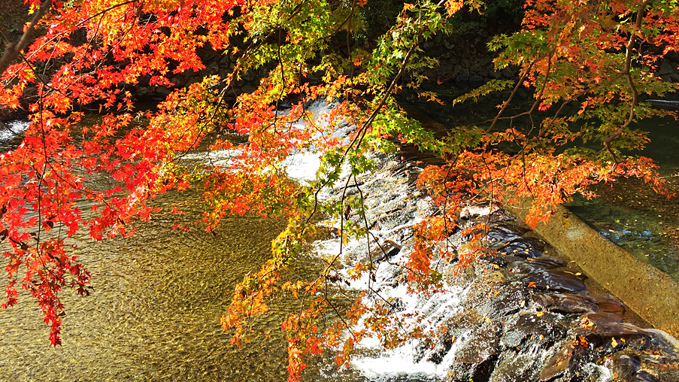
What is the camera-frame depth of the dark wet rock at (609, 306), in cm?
488.7
